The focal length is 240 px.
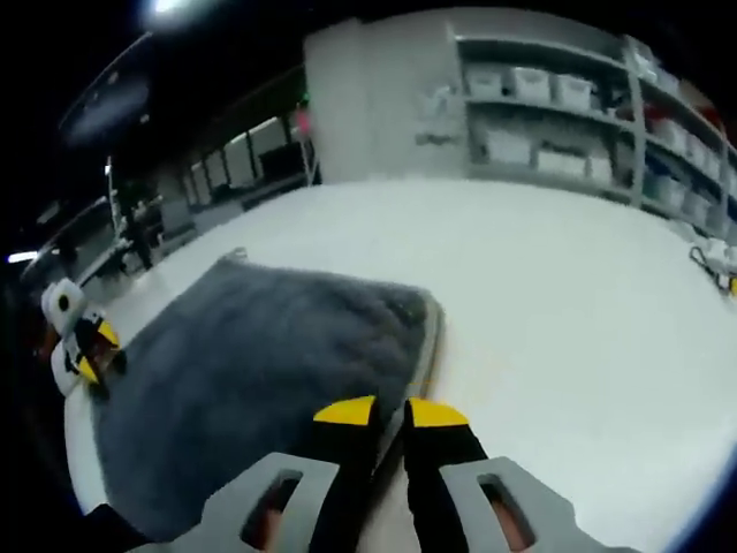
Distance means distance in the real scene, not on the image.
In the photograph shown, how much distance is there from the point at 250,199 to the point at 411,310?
2.344 metres

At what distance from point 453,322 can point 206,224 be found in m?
2.809

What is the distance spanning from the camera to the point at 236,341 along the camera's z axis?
193 mm

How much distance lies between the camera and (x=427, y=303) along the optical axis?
19.6 cm

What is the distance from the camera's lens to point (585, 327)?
0.521 ft

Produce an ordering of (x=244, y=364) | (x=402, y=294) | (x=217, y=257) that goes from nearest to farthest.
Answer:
(x=244, y=364) < (x=402, y=294) < (x=217, y=257)

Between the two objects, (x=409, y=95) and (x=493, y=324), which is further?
(x=409, y=95)

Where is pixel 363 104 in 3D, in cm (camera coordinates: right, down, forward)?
(-21.2, -182.4, 194.8)

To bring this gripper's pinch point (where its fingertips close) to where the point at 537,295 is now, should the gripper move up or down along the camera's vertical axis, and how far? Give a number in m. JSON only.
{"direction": "up", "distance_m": 0.046}

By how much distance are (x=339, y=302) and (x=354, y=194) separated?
57.5cm

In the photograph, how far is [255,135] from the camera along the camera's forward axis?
318.2 centimetres

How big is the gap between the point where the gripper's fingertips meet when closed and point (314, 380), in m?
0.063

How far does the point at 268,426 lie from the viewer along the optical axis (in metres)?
0.122

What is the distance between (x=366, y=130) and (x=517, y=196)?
7.036 feet

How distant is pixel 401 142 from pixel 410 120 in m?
0.263

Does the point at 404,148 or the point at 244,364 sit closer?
the point at 244,364

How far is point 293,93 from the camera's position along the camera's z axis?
261.8cm

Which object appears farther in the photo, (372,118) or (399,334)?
(372,118)

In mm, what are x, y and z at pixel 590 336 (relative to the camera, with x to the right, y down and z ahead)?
(174, 43, 149)

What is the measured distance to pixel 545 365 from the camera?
14.1 centimetres

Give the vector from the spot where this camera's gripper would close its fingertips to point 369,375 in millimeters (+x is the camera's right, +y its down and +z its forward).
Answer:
(-21, 1, 21)

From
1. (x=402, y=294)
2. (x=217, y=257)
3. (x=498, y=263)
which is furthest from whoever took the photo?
(x=217, y=257)

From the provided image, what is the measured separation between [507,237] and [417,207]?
22.0cm

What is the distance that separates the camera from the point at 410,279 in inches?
10.11

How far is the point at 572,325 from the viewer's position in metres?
0.165

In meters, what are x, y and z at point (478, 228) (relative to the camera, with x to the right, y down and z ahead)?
(0.148, -0.091, 0.358)

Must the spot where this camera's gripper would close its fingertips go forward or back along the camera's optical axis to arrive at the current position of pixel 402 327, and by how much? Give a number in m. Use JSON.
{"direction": "forward", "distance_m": 0.050}
